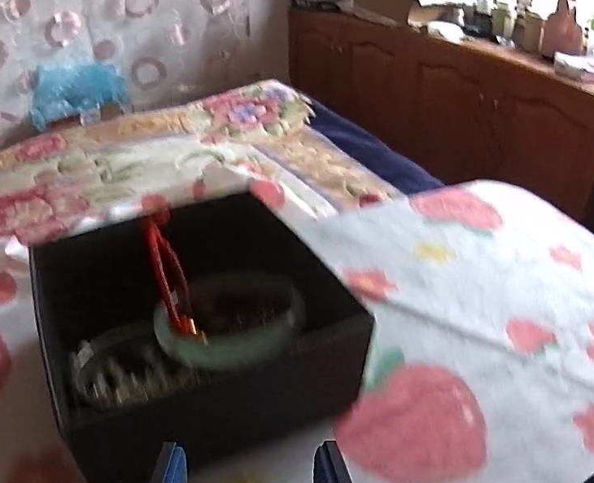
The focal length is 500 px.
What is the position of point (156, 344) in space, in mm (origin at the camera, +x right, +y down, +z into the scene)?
(-69, 50, 237)

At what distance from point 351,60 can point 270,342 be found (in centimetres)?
191.4

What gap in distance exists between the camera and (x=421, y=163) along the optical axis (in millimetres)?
1762

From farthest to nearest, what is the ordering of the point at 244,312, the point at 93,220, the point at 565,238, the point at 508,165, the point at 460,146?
the point at 460,146 > the point at 508,165 > the point at 93,220 > the point at 565,238 > the point at 244,312

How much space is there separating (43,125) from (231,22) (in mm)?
904

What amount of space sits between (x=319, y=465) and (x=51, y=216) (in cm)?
96.8

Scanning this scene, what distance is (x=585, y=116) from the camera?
3.811ft

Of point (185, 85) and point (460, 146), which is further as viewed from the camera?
point (185, 85)

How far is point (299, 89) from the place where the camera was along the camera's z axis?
2.287 metres

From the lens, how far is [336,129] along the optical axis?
51.17 inches

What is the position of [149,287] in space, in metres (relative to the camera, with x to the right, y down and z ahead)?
(-0.082, 0.024, 0.269)

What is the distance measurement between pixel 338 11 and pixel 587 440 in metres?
2.050

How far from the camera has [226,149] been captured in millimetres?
1201

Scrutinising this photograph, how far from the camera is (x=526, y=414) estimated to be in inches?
8.88

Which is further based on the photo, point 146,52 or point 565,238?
point 146,52

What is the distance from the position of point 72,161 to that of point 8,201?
0.655ft

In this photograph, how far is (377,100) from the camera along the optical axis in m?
1.869

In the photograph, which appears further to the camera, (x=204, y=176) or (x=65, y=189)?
(x=65, y=189)

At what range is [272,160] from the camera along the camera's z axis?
1153 millimetres

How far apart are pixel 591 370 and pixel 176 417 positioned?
0.775 ft

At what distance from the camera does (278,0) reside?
2107mm

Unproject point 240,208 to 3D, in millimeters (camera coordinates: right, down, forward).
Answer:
(-32, -19, 282)

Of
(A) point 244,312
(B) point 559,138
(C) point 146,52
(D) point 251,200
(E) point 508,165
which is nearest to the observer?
(A) point 244,312
